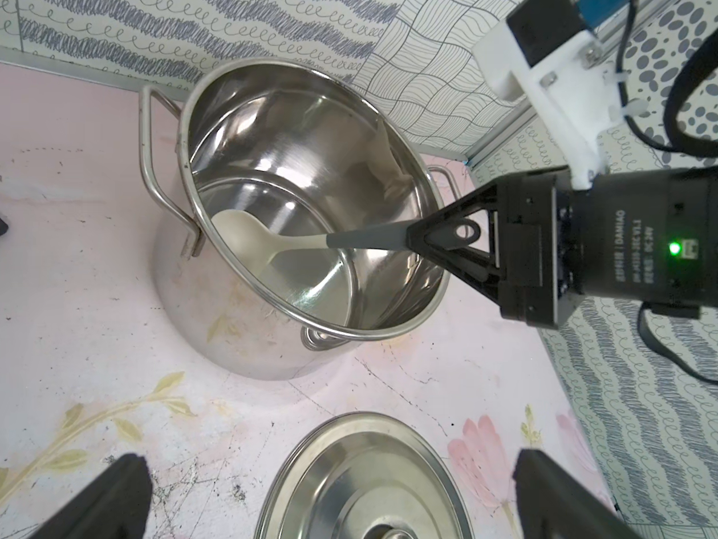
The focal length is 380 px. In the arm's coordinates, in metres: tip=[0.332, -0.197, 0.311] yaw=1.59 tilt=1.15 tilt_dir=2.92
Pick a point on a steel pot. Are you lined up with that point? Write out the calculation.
Steel pot: pixel (283, 152)
Spot straight below the gripper: (158, 522)
Gap right in the image ≈ 0.047 m
Gap up in the image ≈ 0.355 m
Image right, in the arm's axes = (cos(yaw), sin(yaw)) = (cos(1.59), sin(1.59)) = (-0.019, 1.000)
Image up, in the arm's axes = (-sin(yaw), cos(yaw)) = (-1.000, -0.019)
Move = gap right × image right + gap up × image up = 0.047 × (-0.019, 1.000) + 0.355 × (-1.000, -0.019) = (-0.356, 0.040) m
Target = tip + move = (0.332, -0.197) + (-0.356, 0.040) = (-0.024, -0.157) m
Distance to move = √((-0.356)² + 0.040²) = 0.358 m
Lined up (within 0.02 m)? 0.358 ≥ 0.02, so no
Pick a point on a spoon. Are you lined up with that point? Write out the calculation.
Spoon: pixel (378, 237)
Spot straight below the gripper: (158, 522)
Gap right in the image ≈ 0.087 m
Gap up in the image ≈ 0.161 m
Image right, in the arm's axes = (cos(yaw), sin(yaw)) = (cos(1.59), sin(1.59)) = (-0.019, 1.000)
Image up, in the arm's axes = (-sin(yaw), cos(yaw)) = (-1.000, -0.019)
Move = gap right × image right + gap up × image up = 0.087 × (-0.019, 1.000) + 0.161 × (-1.000, -0.019) = (-0.163, 0.084) m
Target = tip + move = (0.332, -0.197) + (-0.163, 0.084) = (0.169, -0.113) m
Distance to move = √((-0.163)² + 0.084²) = 0.183 m
Lined up (within 0.02 m)? 0.183 ≥ 0.02, so no
